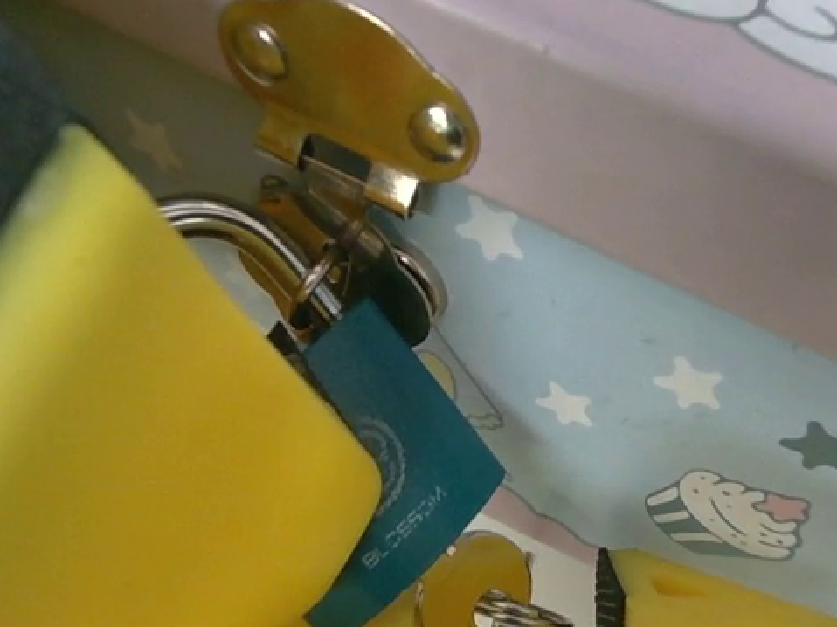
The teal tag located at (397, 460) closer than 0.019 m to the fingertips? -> No
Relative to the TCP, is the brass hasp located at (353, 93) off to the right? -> No
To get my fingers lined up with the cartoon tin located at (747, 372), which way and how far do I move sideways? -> 0.02 m right
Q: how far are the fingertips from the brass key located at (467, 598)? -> 0.02 m
